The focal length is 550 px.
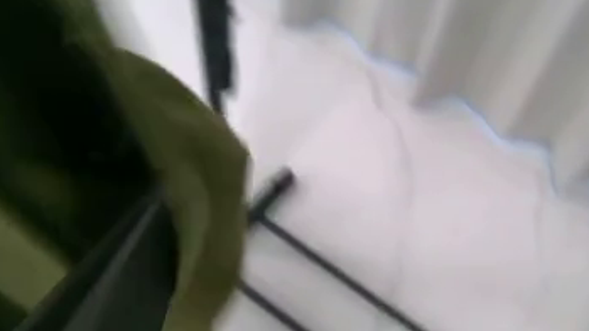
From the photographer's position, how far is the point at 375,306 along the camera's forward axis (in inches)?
42.34

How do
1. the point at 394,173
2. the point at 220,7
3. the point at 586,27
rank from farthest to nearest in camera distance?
the point at 394,173, the point at 586,27, the point at 220,7

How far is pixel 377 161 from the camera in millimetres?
1267

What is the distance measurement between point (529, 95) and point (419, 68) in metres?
0.273

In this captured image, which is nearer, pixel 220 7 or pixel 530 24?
pixel 220 7

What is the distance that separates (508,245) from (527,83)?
354 millimetres

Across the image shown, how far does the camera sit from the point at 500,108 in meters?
1.260

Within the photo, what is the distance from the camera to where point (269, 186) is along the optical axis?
1.194m

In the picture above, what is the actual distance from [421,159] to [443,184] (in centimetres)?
8.1

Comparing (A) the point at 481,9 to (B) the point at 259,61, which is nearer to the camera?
(A) the point at 481,9

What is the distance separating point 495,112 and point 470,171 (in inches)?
6.18

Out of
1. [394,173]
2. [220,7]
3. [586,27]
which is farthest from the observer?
[394,173]

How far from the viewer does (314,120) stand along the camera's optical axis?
1319mm

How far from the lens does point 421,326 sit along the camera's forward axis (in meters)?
1.055

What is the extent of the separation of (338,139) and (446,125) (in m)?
0.274

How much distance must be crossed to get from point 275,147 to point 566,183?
26.44 inches

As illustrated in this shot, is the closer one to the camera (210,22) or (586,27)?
(210,22)

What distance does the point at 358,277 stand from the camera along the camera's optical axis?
110.7 cm

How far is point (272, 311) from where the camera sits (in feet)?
3.491

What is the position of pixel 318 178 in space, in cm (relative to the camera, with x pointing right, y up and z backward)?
(5.5, -2.9, -123.6)

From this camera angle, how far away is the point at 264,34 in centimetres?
146.0

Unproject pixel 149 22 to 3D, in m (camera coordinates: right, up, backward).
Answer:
(-0.359, 0.356, -1.456)

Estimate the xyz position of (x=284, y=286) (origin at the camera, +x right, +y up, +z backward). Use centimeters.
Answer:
(-1.8, -24.1, -109.4)
